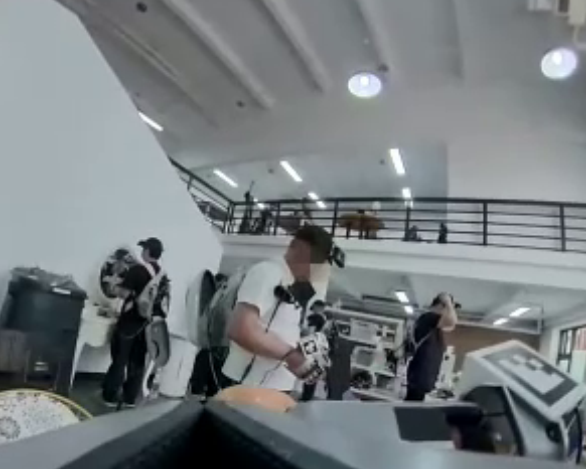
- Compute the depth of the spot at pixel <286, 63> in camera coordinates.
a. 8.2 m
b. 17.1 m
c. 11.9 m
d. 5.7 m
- d
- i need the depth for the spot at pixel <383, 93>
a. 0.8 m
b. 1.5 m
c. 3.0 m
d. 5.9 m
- d
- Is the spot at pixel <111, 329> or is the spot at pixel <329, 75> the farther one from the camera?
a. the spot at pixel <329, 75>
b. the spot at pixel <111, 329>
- a
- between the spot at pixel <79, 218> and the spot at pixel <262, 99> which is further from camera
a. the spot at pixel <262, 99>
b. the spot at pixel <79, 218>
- a
